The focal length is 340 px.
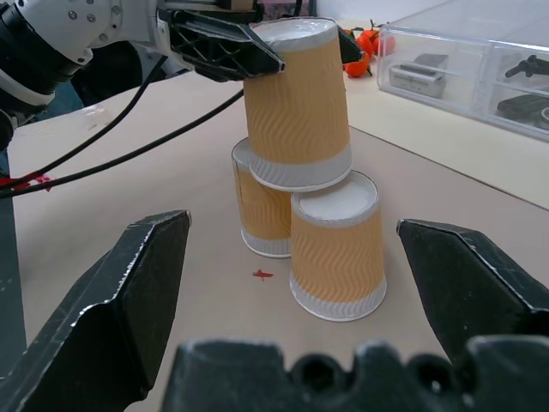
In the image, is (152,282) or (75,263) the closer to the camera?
(152,282)

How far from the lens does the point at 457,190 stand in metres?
0.323

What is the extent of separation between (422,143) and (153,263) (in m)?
0.393

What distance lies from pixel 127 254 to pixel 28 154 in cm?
53.9

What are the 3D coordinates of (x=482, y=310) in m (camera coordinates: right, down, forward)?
(0.041, 0.021, 0.066)

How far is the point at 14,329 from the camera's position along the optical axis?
25.2cm

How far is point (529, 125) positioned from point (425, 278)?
0.394m

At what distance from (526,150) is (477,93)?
0.093m

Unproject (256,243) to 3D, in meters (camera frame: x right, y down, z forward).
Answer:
(-0.011, 0.033, 0.284)

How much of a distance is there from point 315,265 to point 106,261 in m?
0.159

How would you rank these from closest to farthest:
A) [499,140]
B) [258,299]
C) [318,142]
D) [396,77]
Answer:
[318,142]
[258,299]
[499,140]
[396,77]

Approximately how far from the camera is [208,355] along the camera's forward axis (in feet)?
0.158

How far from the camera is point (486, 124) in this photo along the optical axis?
1.354 feet

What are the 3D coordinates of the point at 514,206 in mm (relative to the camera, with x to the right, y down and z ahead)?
(214, 2, 296)

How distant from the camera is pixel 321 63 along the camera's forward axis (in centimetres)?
17.7

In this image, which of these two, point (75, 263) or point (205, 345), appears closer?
point (205, 345)

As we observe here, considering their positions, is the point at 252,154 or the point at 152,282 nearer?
the point at 152,282

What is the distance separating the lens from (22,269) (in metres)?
0.305

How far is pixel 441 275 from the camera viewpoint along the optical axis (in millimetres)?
80

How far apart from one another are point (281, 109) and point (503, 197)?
24.2 cm

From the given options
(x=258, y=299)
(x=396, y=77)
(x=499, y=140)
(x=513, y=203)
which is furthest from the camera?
(x=396, y=77)

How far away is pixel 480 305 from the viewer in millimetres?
66

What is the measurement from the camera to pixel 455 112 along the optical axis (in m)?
0.441
